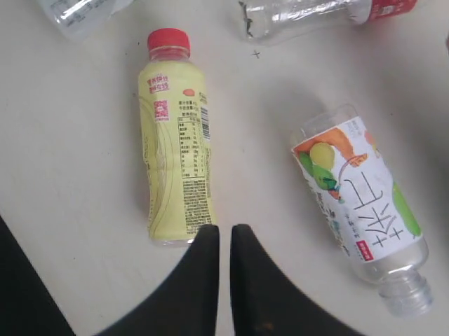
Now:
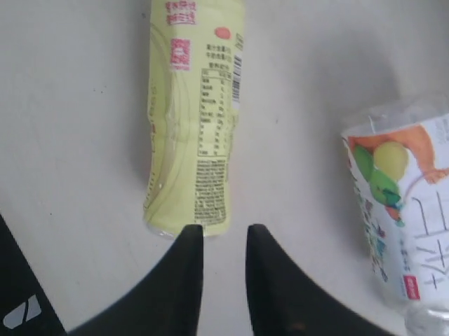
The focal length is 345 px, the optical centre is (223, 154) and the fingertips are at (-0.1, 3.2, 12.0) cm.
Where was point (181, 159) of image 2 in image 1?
[170, 183]
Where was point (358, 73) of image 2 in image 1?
[295, 106]
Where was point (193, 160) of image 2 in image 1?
[179, 182]
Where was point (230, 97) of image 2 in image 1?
[201, 135]
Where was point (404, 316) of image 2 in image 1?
[378, 286]
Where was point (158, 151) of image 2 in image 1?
[154, 182]
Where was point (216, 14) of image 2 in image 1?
[183, 81]
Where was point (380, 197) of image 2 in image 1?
[323, 185]
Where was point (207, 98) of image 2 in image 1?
[184, 136]
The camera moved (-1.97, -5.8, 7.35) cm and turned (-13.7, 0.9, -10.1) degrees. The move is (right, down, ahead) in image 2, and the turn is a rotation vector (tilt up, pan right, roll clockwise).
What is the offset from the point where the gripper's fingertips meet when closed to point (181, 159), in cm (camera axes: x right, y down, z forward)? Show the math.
Match in image 1: (170, 183)
Lens distortion: small
Corrected for the turn = (170, 183) rotated by (13.7, -0.9, 10.1) degrees = (167, 90)
Shift in y = 90 - 159 = -69 px
Pixels from centre = 90 - 154 = -64 px
Depth = (focal length * move down - pixels from centre * move ahead) / shift = (345 * (-5.8) - (-64) * 7.35) / (-69) = (-2001 - (-470.4)) / (-69) = -1530.6 / (-69) = 22.2 cm
Right of the camera = (x - centre x) * depth / focal length = (181 - 223) * 22.2 / 345 = -2.7 cm
Down from the camera = (y - centre y) * depth / focal length = (159 - 154) * 22.2 / 345 = 0.3 cm
From the fingertips = (right, down, depth) - fingertips = (-2.7, 0.3, 22.2) - (-0.1, 3.2, 12.0) = (-2.6, -2.9, 10.2) cm
Would the fingertips close on that exact spot? no
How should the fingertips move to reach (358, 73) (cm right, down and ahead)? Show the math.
Match in image 1: (295, 106)
Lens distortion: small
Corrected for the turn = (295, 106) rotated by (13.7, -0.9, 10.1) degrees = (309, 32)
Shift in x = 309 - 358 = -49 px
Pixels from centre = 309 - 223 = 86 px
Depth = (focal length * move right - pixels from centre * move ahead) / shift = (345 * (-1.97) - 86 * 7.35) / (-49) = (-679.65 - 632.1) / (-49) = -1311.75 / (-49) = 26.8 cm
Right of the camera = (x - centre x) * depth / focal length = (358 - 223) * 26.8 / 345 = 10.5 cm
Down from the camera = (y - centre y) * depth / focal length = (73 - 154) * 26.8 / 345 = -6.3 cm
From the fingertips = (right, down, depth) - fingertips = (10.5, -6.3, 26.8) - (-0.1, 3.2, 12.0) = (10.6, -9.5, 14.8) cm
Would the fingertips close on that exact spot? no
